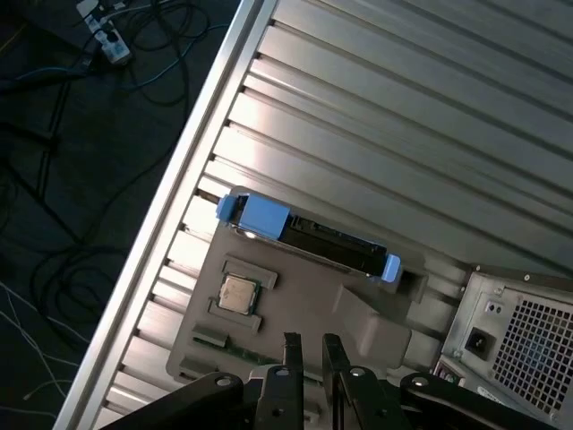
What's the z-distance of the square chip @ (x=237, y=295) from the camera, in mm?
The camera is 355 mm from the square chip @ (x=237, y=295).
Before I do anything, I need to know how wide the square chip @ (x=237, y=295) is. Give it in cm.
Probably around 3.6 cm.
